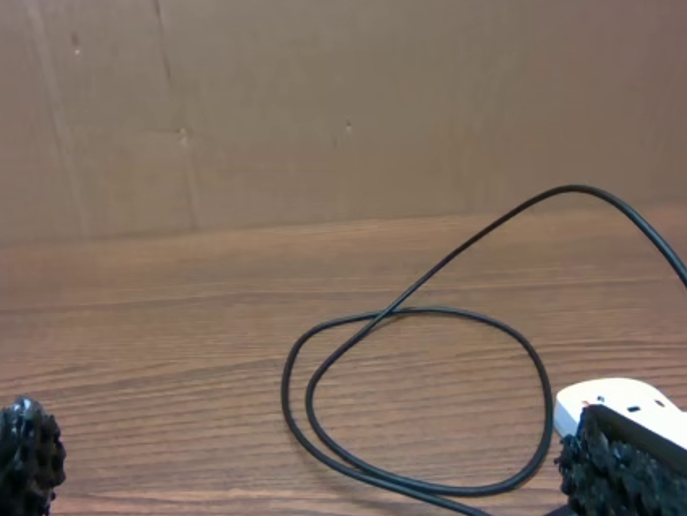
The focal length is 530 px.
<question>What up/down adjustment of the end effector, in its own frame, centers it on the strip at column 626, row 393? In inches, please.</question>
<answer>down 5.6</answer>
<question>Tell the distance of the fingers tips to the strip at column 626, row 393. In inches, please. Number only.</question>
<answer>11.3</answer>
